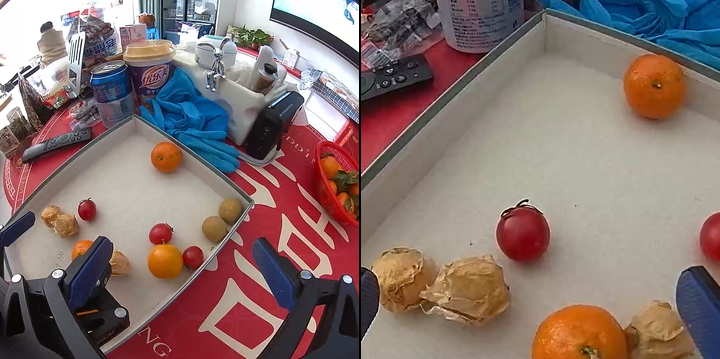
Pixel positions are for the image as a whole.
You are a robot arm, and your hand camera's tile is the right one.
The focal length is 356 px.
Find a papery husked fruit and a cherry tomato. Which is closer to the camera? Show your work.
Papery husked fruit: at (658, 335), depth ≈ 10.9 cm
Cherry tomato: at (523, 234), depth ≈ 14.0 cm
Comparison: 10.9 < 14.0
Answer: papery husked fruit
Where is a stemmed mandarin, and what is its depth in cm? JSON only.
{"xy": [579, 350], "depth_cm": 10.2}
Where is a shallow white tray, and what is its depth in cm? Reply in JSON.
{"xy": [478, 75], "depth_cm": 18.8}
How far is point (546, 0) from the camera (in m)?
0.232
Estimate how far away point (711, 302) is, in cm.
7.8
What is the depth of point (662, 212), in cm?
16.6
